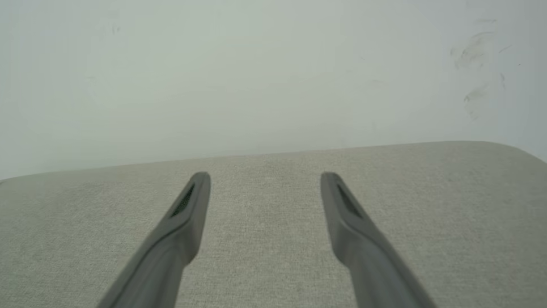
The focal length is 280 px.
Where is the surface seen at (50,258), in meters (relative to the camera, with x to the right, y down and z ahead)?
(-0.258, 0.120, 0.294)

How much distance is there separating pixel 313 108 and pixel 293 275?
449 mm

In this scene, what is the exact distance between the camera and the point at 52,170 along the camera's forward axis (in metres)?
0.770

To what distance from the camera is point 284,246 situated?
27.3 cm

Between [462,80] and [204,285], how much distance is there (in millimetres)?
626

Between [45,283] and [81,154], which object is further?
[81,154]

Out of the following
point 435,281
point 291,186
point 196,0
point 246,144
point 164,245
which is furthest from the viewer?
point 246,144

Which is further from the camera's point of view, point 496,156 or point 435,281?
point 496,156

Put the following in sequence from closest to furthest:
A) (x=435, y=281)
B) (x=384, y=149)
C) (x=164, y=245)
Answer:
(x=164, y=245) < (x=435, y=281) < (x=384, y=149)

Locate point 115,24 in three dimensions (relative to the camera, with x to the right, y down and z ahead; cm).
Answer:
(-34.5, -28.4, 58.9)

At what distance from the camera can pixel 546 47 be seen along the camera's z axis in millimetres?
541

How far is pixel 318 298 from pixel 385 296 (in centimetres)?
18.3

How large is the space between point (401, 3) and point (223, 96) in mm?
404

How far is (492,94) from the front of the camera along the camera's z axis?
0.587 meters

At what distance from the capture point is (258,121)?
65.4 centimetres

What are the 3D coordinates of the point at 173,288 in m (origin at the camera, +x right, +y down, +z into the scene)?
(-0.026, 0.036, 0.070)

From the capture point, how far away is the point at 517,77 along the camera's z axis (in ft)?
1.868

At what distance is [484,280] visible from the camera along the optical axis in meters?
0.225

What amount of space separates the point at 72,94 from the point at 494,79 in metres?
0.963

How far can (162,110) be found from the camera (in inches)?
26.09

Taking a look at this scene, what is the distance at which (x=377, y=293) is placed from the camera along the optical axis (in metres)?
0.064

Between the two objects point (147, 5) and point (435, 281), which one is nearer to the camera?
point (435, 281)

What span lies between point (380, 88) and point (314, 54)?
15.9cm
